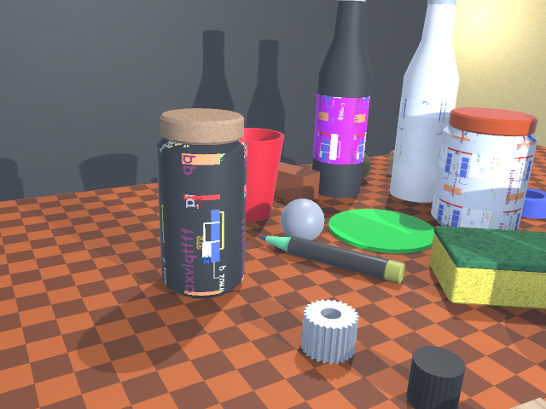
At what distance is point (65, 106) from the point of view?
734mm

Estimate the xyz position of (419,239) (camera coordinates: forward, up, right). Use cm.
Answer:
(46.2, -3.3, 13.5)

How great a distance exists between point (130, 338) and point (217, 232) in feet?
0.282

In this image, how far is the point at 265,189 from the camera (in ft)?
1.605

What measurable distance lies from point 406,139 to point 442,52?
0.099 metres

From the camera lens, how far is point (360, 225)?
49.1 centimetres

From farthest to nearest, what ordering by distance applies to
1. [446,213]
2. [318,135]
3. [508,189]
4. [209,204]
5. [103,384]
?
[318,135] > [446,213] > [508,189] > [209,204] > [103,384]

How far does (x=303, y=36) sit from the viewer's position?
90.4cm

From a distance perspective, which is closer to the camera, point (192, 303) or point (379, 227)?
point (192, 303)

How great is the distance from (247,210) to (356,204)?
13.7 cm

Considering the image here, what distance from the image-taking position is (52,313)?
1.082 ft

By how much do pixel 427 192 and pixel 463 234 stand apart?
186mm

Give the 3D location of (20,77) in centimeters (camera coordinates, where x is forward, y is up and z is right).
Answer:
(69.2, 17.7, -35.0)

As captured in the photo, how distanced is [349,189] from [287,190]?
0.243 ft

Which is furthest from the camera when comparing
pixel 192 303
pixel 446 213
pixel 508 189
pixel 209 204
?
pixel 446 213

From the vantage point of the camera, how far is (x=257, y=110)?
2.957ft

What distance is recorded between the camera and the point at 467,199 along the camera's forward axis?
0.475 meters

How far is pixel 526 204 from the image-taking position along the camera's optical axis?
53.9 centimetres

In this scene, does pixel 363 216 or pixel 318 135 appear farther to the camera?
pixel 318 135

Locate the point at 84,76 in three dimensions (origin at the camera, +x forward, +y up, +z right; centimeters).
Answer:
(73.5, 18.9, -27.7)

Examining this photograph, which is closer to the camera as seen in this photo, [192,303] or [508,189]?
[192,303]

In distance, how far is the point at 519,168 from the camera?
45.9cm

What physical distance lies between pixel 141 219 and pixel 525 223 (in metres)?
0.396
